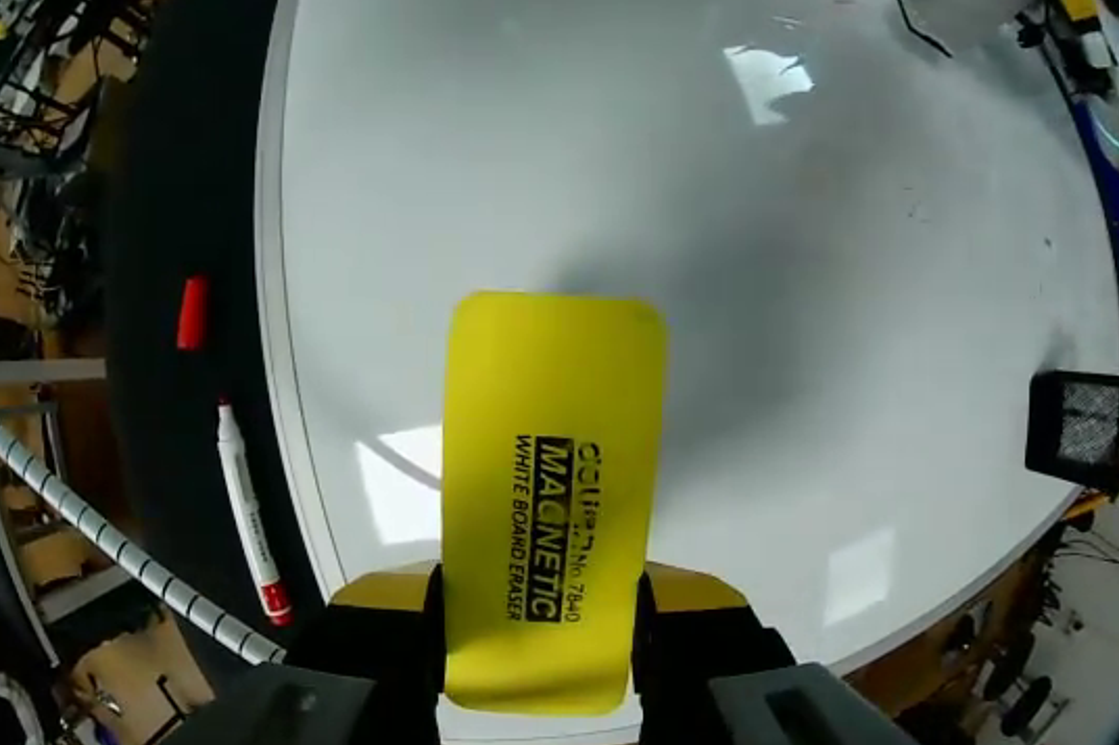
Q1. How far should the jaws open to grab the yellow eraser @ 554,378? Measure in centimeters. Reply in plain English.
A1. The physical width of the yellow eraser @ 554,378 comes out to 4.3 centimeters.

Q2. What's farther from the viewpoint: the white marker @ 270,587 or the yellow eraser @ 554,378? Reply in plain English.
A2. Out of the white marker @ 270,587 and the yellow eraser @ 554,378, the one further from the camera is the white marker.

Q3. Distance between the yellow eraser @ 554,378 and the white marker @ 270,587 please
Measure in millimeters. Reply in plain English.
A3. The yellow eraser @ 554,378 and the white marker @ 270,587 sit about 207 millimeters from each other.

